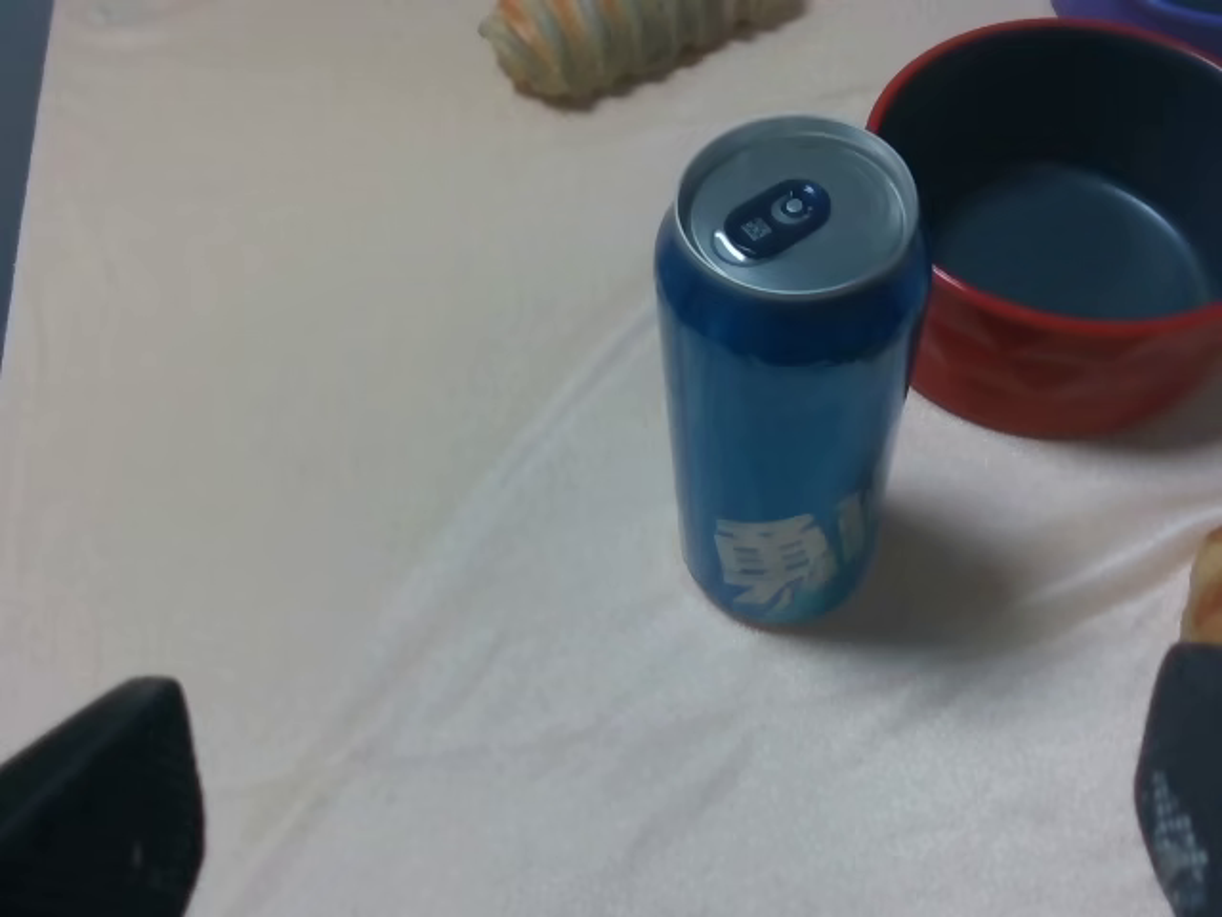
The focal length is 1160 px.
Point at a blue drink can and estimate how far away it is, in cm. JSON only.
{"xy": [795, 272], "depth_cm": 25.5}
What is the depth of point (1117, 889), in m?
0.338
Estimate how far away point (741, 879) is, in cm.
34.6
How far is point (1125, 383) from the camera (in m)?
0.387
